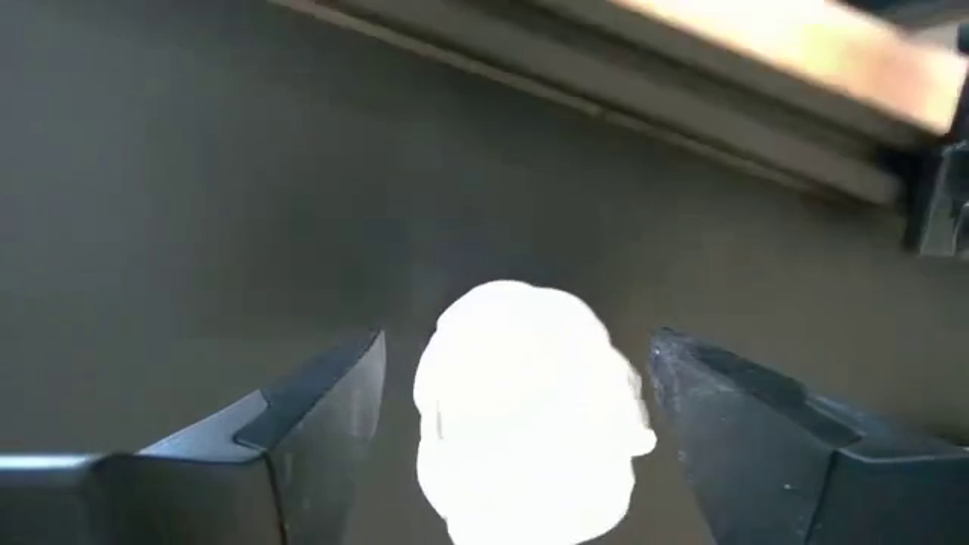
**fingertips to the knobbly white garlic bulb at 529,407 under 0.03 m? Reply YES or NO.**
YES

